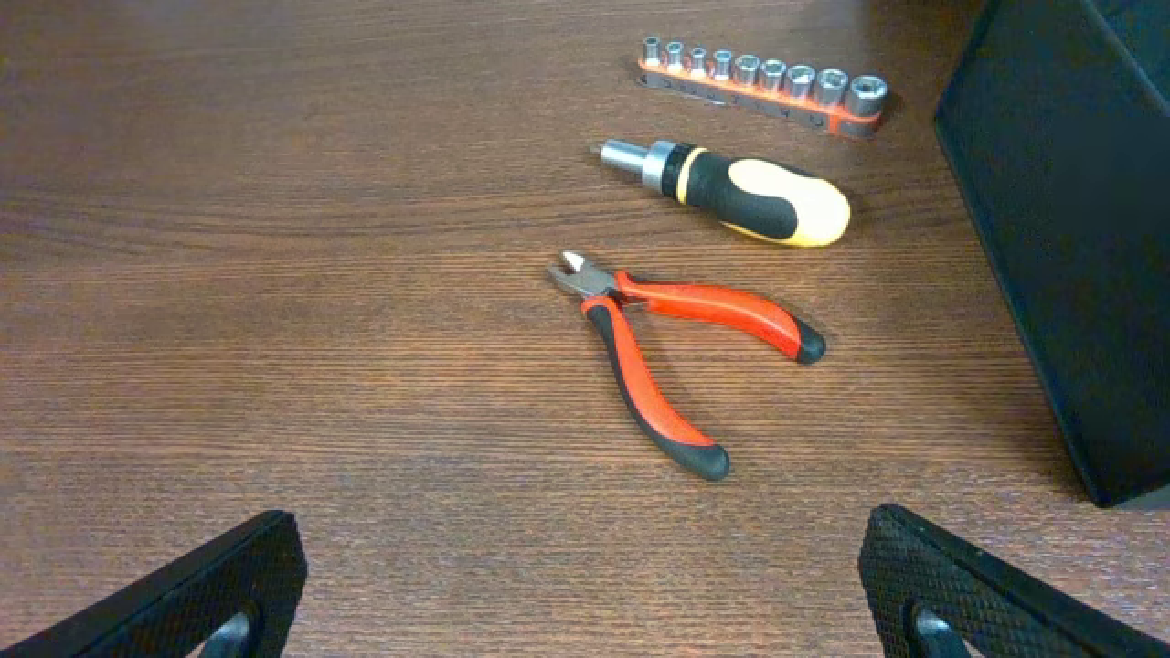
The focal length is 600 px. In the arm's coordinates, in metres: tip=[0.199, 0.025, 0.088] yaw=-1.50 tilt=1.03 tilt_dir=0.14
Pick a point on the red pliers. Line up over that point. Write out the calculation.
Red pliers: at (635, 377)
Where the gripper would land: (622, 620)
Error right in the picture ≈ 0.007 m
Error up in the picture ≈ 0.077 m
Picture right, in the arm's axes = (cos(yaw), sin(yaw)) = (cos(-1.50), sin(-1.50)) = (0.071, -0.997)
Picture up, in the arm's axes = (-sin(yaw), cos(yaw)) = (0.997, 0.071)
Move = error right · picture right + error up · picture up = 0.007 · (0.071, -0.997) + 0.077 · (0.997, 0.071) = (0.077, -0.002) m
Target = tip + move = (0.199, 0.025) + (0.077, -0.002) = (0.276, 0.023) m
Distance to move = √(0.077² + (-0.002)²) = 0.077 m
Already lined up (within 0.02 m)? 0.077 ≥ 0.02, so no
